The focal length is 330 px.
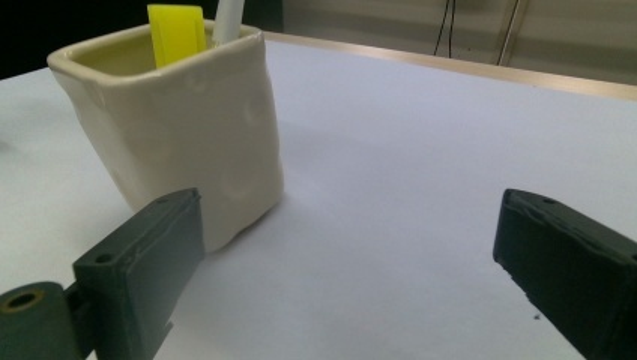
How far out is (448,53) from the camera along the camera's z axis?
135.8 cm

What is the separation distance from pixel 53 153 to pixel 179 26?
221 mm

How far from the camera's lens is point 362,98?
0.337 m

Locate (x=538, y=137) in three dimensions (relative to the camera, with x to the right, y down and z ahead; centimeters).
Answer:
(18.1, -3.5, 26.6)

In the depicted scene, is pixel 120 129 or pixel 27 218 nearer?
pixel 120 129

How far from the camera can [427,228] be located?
7.77 inches

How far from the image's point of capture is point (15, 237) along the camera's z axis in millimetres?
209

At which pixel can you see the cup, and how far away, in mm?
(173, 128), 133 mm

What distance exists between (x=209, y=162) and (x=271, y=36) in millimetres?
507

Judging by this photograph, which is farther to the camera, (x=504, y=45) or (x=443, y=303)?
(x=504, y=45)

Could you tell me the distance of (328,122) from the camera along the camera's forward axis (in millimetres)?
302

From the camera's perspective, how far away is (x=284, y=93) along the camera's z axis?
13.92 inches

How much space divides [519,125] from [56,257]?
35.5cm

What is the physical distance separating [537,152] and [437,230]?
12.3 cm

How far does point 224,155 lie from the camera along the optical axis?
15.8 cm

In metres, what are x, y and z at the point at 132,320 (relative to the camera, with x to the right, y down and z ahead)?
(-0.034, 0.026, 0.060)

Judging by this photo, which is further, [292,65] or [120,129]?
[292,65]

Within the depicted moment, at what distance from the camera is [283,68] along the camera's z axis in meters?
0.410

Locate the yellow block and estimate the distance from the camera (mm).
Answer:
(176,35), 150 mm
